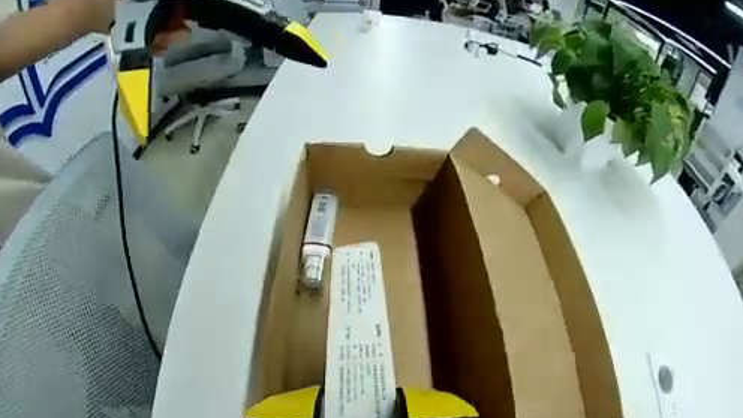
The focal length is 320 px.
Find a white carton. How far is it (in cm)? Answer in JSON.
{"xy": [361, 376], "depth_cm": 11.4}
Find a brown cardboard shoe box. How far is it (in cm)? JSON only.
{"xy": [495, 315], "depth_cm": 20.4}
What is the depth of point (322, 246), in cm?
30.2
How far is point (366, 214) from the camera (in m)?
0.370
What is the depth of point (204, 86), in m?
1.482
